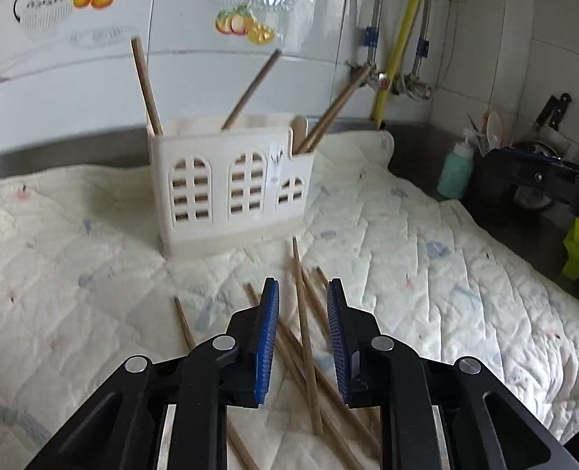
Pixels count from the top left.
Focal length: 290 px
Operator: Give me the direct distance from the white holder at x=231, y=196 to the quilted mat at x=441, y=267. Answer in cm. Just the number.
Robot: 27.9
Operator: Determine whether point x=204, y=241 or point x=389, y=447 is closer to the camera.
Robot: point x=389, y=447
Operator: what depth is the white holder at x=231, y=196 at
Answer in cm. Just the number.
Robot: 30.5
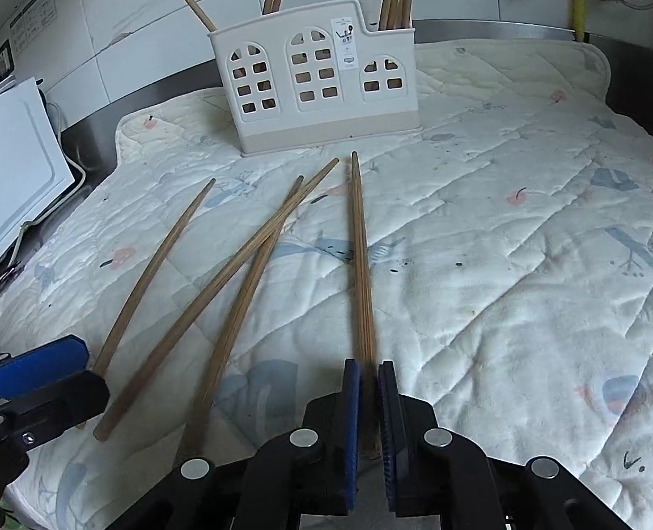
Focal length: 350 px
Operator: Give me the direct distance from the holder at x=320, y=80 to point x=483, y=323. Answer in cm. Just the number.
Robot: 26.6
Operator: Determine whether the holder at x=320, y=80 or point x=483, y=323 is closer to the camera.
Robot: point x=483, y=323
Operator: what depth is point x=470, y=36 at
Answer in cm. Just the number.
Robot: 36.6
